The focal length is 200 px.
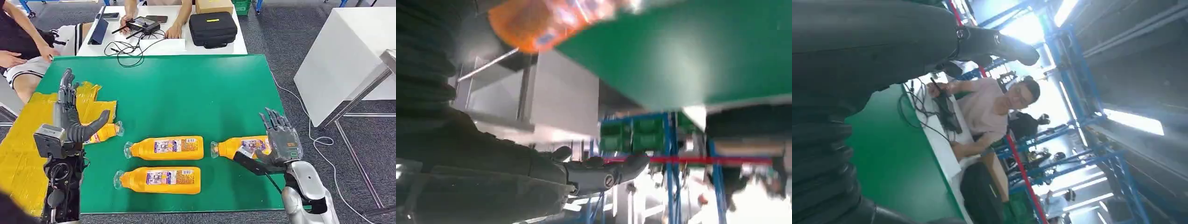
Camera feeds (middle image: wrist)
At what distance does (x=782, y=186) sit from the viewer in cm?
334.8
